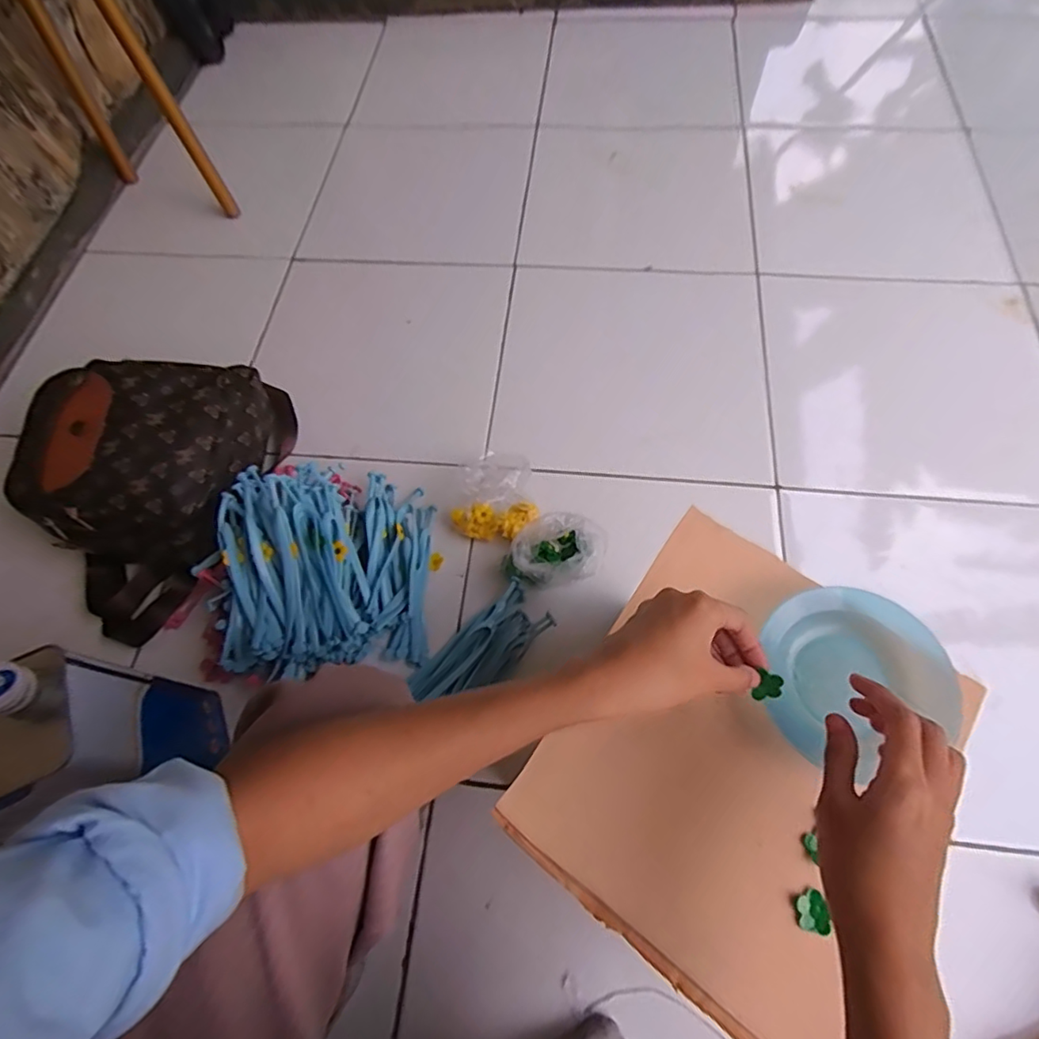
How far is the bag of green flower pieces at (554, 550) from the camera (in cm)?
69.4
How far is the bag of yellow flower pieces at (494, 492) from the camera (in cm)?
73.2
